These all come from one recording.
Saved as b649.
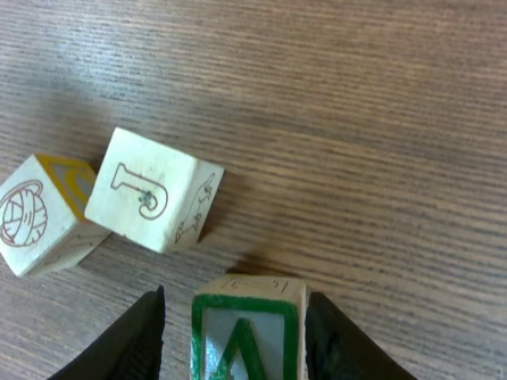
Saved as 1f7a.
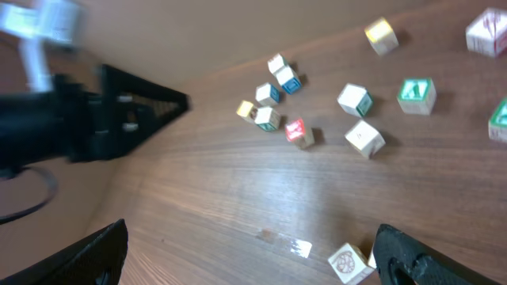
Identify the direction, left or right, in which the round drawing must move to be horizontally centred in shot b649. Right
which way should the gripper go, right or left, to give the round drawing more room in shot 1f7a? Left
